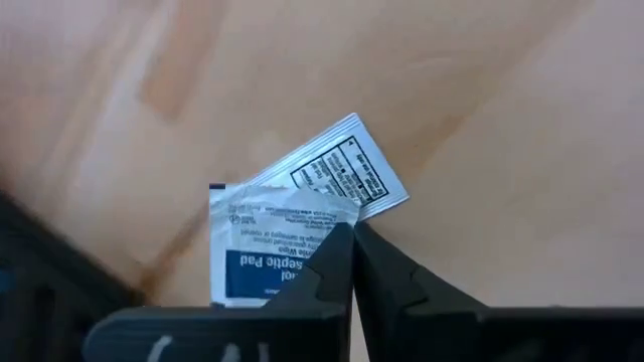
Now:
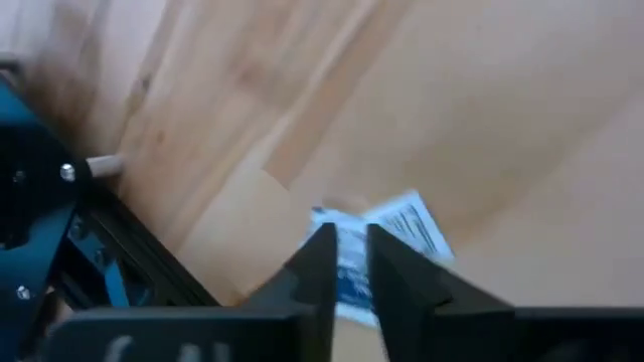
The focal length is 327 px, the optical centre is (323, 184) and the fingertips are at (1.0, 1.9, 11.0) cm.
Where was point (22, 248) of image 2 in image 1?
out of view
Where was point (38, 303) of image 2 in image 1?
out of view
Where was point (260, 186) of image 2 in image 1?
[138, 123]
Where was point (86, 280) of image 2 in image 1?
out of view
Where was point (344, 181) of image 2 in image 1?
[246, 117]
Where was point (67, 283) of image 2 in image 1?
out of view
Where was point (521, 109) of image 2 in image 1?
out of view
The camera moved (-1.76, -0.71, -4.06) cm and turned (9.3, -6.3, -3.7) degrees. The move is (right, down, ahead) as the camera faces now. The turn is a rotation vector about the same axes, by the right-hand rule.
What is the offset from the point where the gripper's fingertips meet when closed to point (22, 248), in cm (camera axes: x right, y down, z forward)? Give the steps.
Match in image 1: out of view, so can't triangulate
Depth by eye ≈ 19.9 cm
Right of the camera ≈ -18.6 cm
Down from the camera ≈ 4.0 cm
From the fingertips = (right, down, depth) - fingertips = (-18.6, 4.0, 19.9) - (1.0, 1.9, 11.0) = (-19.6, 2.1, 8.9) cm
Between the fingers? no
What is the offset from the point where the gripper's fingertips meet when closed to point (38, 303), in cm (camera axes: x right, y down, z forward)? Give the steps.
Match in image 1: out of view, so can't triangulate
Depth by eye ≈ 21.8 cm
Right of the camera ≈ -19.3 cm
Down from the camera ≈ 8.1 cm
From the fingertips = (right, down, depth) - fingertips = (-19.3, 8.1, 21.8) - (1.0, 1.9, 11.0) = (-20.3, 6.2, 10.8) cm
Between the fingers? no
